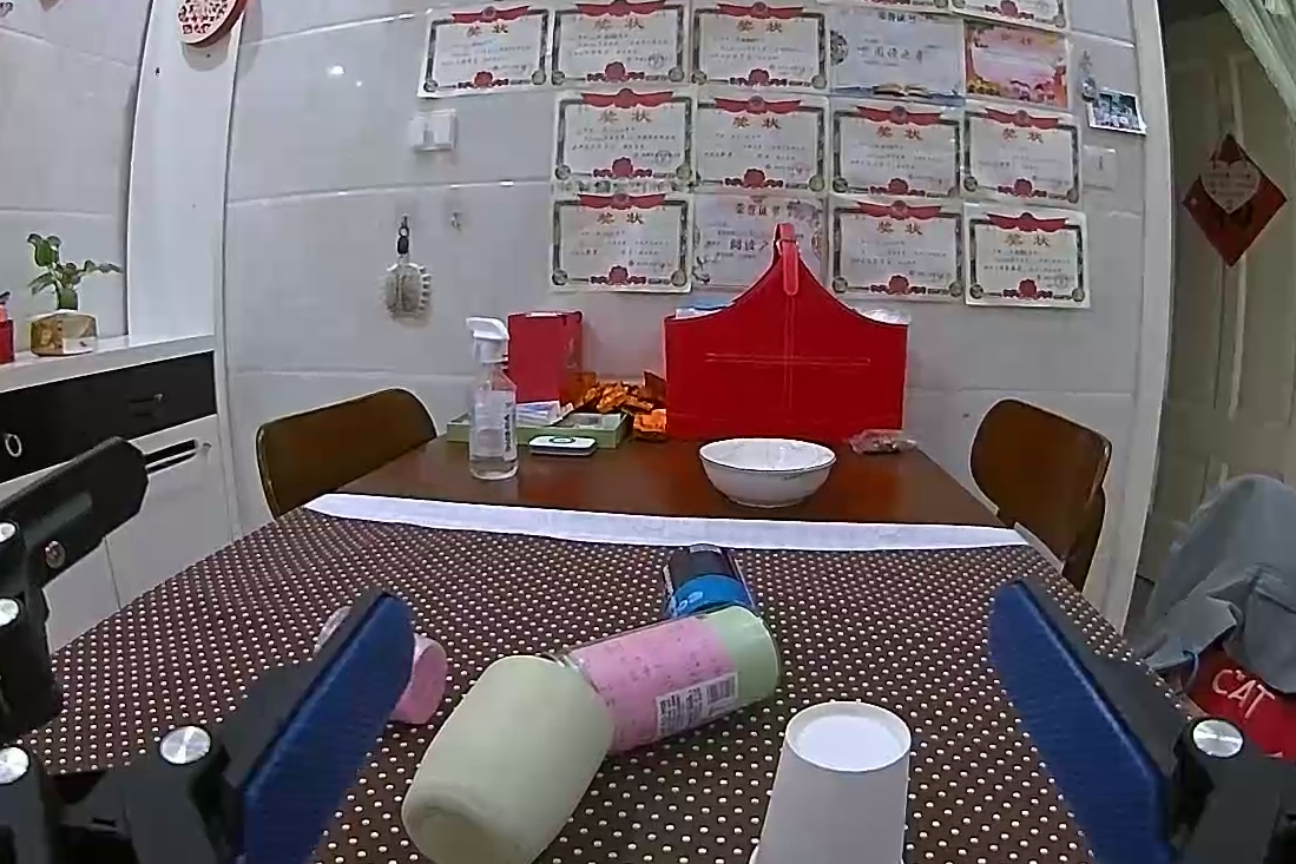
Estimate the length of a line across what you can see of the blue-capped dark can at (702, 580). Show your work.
Real size ≈ 5.1 cm
Edges: (668, 584), (739, 576)
Apparent size = √((739 − 668)² + (584 − 576)²) = 71 px
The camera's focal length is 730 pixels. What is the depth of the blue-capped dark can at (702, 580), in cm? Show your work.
Distance = focal length × real size ÷ apparent size = 730 × 5.1 ÷ 71 = 52.4 cm
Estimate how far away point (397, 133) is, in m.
1.40
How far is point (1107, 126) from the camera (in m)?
1.33
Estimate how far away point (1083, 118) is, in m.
1.33
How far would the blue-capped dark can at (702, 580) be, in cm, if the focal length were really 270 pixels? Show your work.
Distance = focal length × real size ÷ apparent size = 270 × 5.1 ÷ 71 = 19.4 cm
